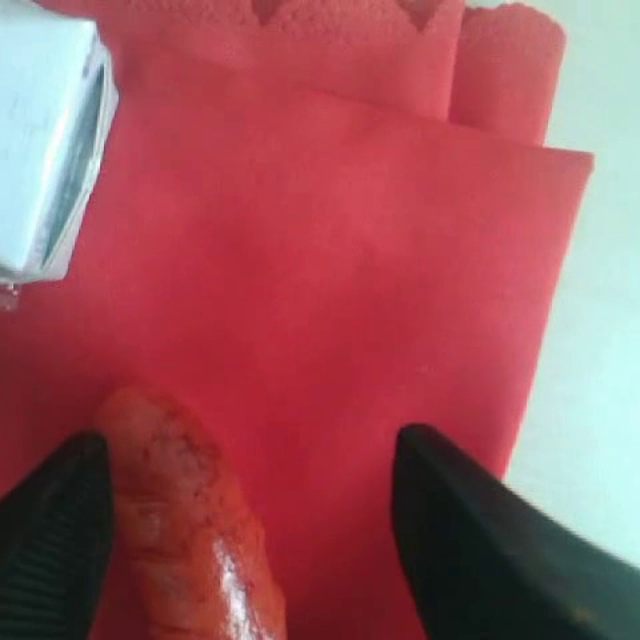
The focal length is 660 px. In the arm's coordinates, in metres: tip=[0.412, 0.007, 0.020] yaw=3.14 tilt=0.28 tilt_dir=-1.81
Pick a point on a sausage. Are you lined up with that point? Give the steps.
Sausage: pixel (192, 534)
Spot straight below the gripper: (239, 432)
Gap right in the picture ≈ -0.010 m
Gap up in the picture ≈ -0.015 m
Picture right, in the arm's axes = (cos(yaw), sin(yaw)) = (cos(3.14), sin(3.14)) = (-1.000, 0.002)
Picture up, in the arm's axes = (-sin(yaw), cos(yaw)) = (-0.002, -1.000)
Move = gap right · picture right + gap up · picture up = -0.010 · (-1.000, 0.002) + (-0.015) · (-0.002, -1.000) = (0.010, 0.015) m
New position = tip + move = (0.412, 0.007) + (0.010, 0.015) = (0.422, 0.022) m
Distance to move = √(0.010² + 0.015²) = 0.018 m
Lined up (within 0.02 m)? 0.018 < 0.02, so yes
